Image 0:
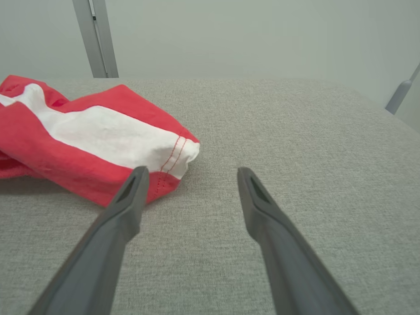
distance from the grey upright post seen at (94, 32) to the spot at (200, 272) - 65.0 cm
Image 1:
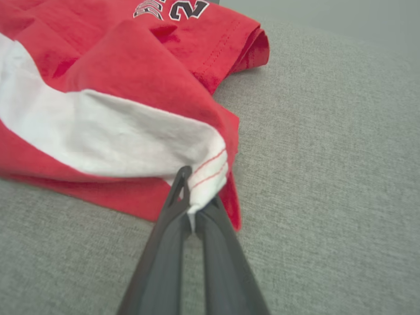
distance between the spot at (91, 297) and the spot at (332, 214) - 12.8 cm
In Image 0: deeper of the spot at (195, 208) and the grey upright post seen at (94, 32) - the grey upright post seen at (94, 32)
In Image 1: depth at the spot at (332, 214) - 13.1 cm
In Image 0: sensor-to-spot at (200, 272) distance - 14.2 cm
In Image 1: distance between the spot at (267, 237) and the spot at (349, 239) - 4.4 cm
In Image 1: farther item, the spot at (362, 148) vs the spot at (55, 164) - the spot at (362, 148)
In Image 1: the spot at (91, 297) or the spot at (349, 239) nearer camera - the spot at (91, 297)
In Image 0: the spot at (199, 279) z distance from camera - 13.9 cm
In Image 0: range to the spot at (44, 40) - 54.0 cm
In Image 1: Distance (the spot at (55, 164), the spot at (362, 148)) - 18.9 cm
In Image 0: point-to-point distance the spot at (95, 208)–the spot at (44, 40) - 62.7 cm
